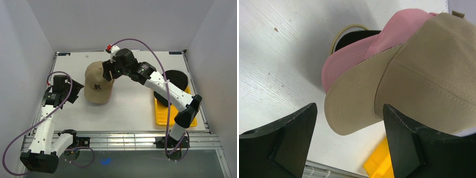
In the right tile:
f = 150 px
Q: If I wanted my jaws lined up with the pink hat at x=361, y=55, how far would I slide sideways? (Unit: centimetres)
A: Right: 1.6cm.
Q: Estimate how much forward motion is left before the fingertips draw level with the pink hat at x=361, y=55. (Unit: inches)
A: Around 4.7in.
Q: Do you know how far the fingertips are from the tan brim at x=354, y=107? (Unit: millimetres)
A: Around 70mm.
